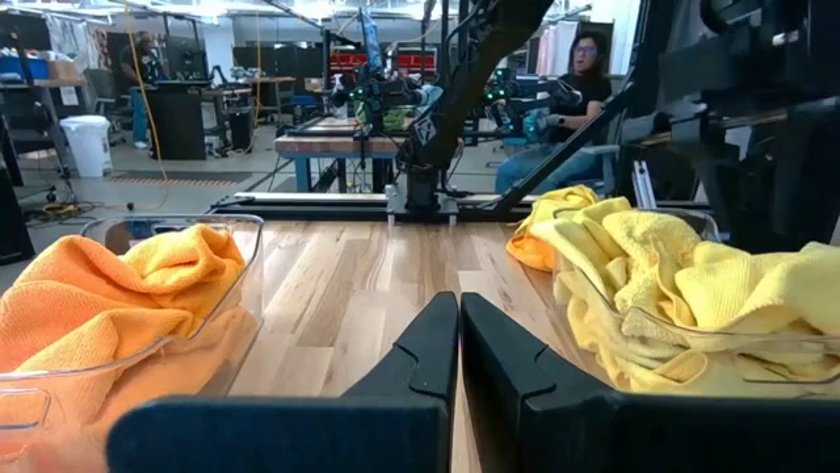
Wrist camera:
gripper tip distance to the yellow bin at (683, 302) = 26.1 cm
gripper tip distance to the orange bin at (118, 315) = 27.8 cm
